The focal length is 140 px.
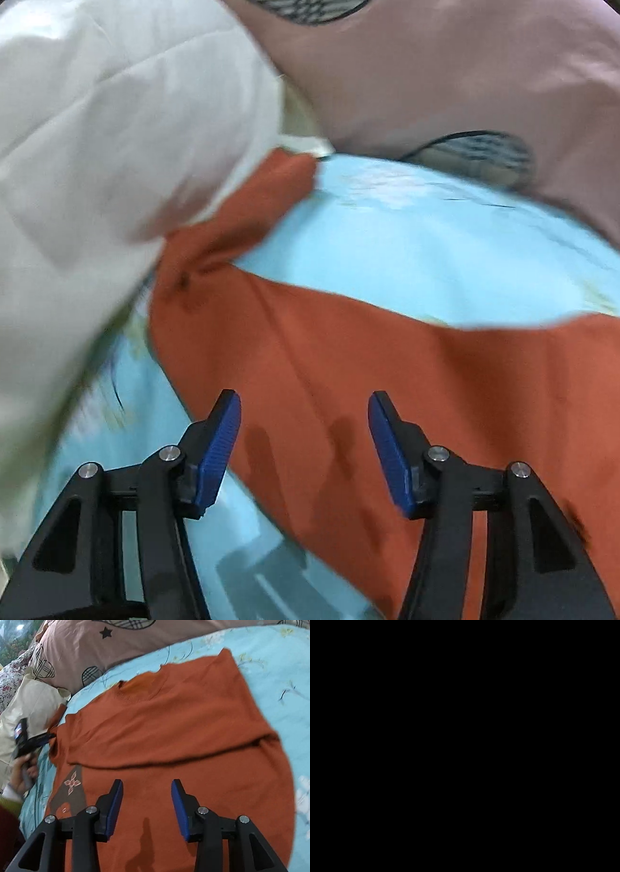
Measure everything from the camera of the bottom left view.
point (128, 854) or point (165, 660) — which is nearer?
point (128, 854)

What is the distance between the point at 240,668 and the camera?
0.207 meters

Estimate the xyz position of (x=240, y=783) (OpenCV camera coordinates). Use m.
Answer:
(0.090, 0.039, 0.129)

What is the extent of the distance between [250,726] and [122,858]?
0.231 metres

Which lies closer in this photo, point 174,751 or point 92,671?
point 174,751

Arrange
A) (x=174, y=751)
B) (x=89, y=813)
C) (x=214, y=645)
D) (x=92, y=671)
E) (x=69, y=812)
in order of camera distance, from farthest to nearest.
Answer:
(x=92, y=671), (x=214, y=645), (x=69, y=812), (x=174, y=751), (x=89, y=813)

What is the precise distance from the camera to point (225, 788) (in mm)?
135

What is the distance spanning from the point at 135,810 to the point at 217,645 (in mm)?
394

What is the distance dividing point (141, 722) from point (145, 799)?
144 millimetres

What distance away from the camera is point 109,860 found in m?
0.140

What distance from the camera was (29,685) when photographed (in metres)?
0.468

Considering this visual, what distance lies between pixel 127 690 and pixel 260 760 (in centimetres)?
32.1

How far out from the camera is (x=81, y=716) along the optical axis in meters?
0.410

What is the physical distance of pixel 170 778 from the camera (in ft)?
0.586

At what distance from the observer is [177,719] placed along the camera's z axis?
0.225m

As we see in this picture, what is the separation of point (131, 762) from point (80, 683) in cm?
54.1

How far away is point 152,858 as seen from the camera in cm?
12.5

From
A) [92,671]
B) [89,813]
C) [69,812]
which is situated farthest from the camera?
[92,671]

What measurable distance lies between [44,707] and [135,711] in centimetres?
53.8

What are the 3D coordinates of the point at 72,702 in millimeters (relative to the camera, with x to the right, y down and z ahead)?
(-362, -192, 541)

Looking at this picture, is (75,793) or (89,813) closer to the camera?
(89,813)

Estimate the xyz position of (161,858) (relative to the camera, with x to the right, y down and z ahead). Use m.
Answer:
(0.009, 0.122, 0.121)

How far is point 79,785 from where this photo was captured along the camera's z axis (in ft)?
0.838
